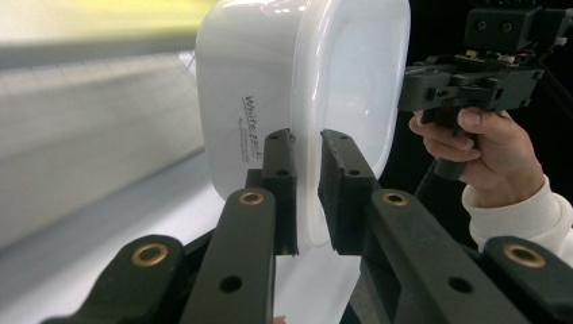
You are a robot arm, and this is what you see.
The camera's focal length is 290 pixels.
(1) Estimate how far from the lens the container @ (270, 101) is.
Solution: 13.0 cm
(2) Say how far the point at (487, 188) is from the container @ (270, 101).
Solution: 24.7 cm
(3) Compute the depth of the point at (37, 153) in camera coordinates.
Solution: 26.5 cm
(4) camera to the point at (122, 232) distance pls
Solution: 28.4 cm
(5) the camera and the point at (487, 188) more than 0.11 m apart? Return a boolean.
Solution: True
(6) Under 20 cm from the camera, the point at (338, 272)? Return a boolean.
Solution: False
